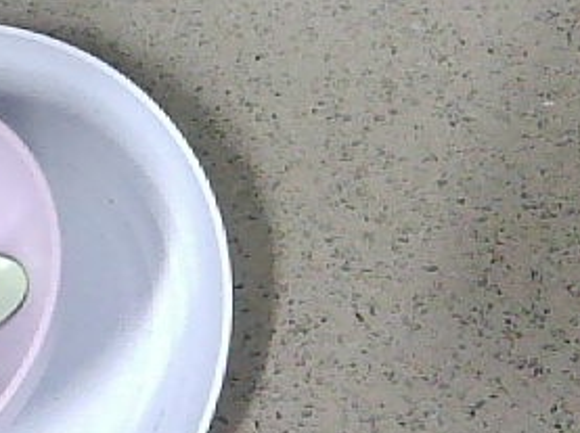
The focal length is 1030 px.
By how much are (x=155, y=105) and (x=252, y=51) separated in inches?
2.30

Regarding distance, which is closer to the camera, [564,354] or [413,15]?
[564,354]

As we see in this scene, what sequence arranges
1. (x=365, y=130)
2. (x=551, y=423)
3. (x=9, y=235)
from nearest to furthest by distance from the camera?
(x=551, y=423)
(x=9, y=235)
(x=365, y=130)

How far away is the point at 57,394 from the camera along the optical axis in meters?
0.34

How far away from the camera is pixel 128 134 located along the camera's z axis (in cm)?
36.2

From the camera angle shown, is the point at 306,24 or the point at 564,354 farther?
the point at 306,24

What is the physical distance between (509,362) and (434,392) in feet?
0.09

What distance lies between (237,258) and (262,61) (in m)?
0.08

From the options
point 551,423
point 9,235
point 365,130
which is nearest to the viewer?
point 551,423

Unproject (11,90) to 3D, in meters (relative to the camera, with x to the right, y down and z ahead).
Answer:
(-0.101, -0.046, 0.381)

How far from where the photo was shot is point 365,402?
340mm

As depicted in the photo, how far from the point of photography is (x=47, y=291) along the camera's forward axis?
11.63 inches

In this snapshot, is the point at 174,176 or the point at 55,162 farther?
the point at 55,162

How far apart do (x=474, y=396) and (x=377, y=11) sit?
0.15 meters

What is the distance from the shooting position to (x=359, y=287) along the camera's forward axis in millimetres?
356

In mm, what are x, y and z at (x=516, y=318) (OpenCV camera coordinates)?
(75, 34, 347)

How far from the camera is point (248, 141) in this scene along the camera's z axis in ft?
1.25

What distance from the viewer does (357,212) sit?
367 millimetres

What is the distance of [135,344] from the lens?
0.35m

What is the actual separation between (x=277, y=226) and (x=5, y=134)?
0.10 metres

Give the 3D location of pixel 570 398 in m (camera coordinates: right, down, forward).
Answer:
(0.089, 0.058, 0.334)

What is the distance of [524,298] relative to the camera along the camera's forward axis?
1.145 feet

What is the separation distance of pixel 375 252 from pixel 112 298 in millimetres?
91
